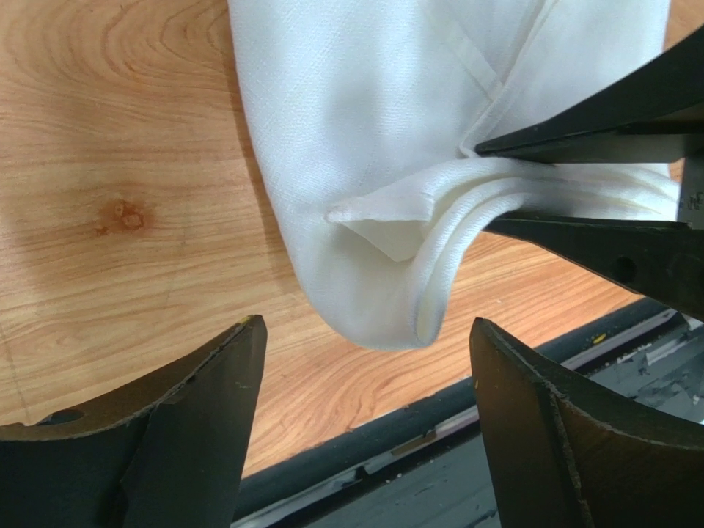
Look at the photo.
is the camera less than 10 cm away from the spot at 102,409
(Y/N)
Y
